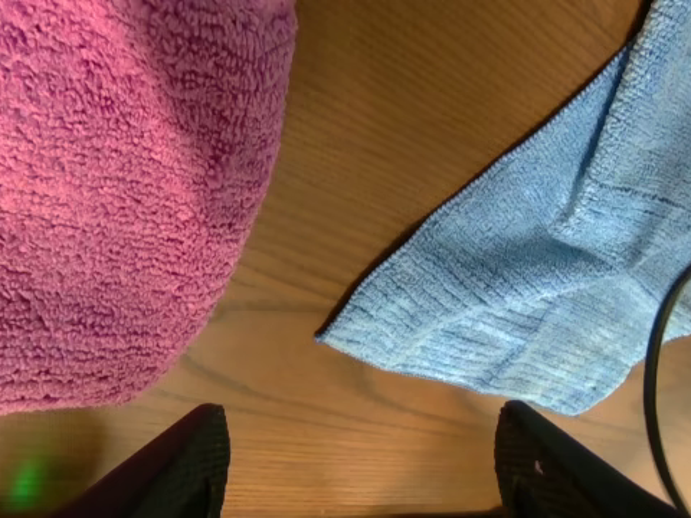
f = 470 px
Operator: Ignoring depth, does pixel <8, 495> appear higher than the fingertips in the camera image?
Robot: no
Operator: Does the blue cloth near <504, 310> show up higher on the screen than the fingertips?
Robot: yes
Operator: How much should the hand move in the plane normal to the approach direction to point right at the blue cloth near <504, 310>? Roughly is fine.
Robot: 10 cm to the right, 9 cm down
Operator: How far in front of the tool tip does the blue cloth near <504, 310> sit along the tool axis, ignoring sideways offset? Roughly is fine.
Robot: 18 cm
